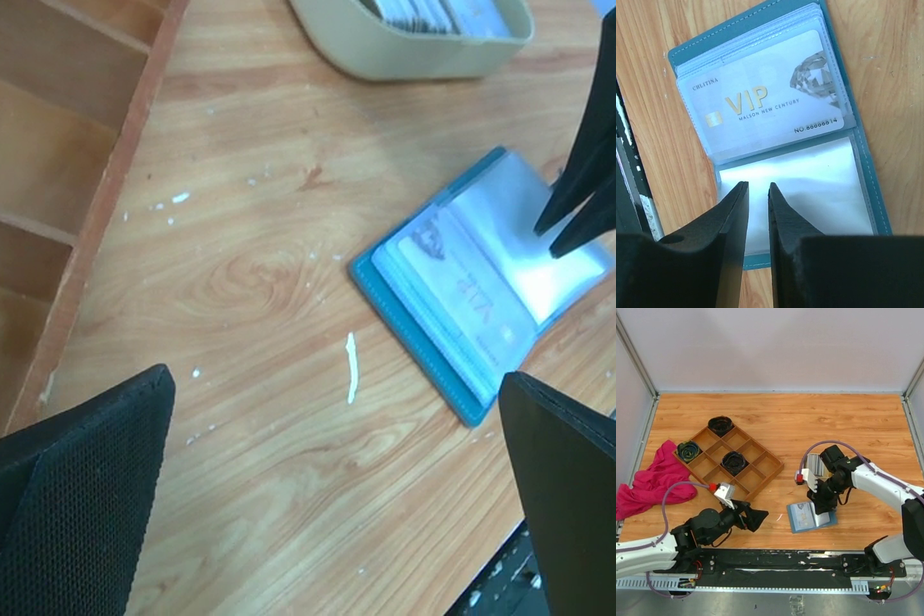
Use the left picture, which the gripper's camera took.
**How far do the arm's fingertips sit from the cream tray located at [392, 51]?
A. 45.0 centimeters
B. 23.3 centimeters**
B

